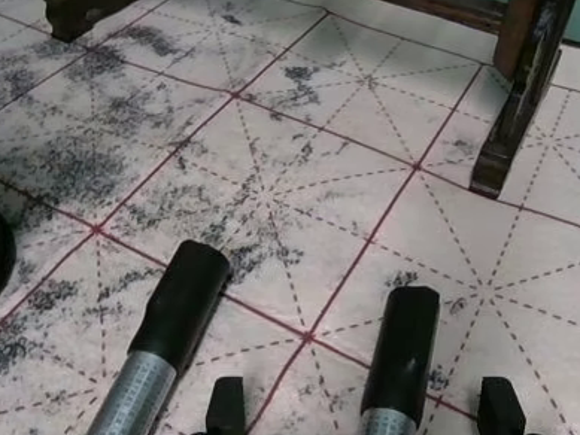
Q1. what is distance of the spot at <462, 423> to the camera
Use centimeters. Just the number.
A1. 18.1

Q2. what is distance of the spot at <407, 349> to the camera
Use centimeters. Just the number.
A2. 17.9

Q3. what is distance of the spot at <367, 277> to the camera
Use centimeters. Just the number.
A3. 22.0

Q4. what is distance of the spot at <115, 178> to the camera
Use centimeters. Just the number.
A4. 26.0

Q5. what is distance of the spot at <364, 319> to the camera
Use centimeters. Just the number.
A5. 20.9

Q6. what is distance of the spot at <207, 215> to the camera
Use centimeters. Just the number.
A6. 24.5

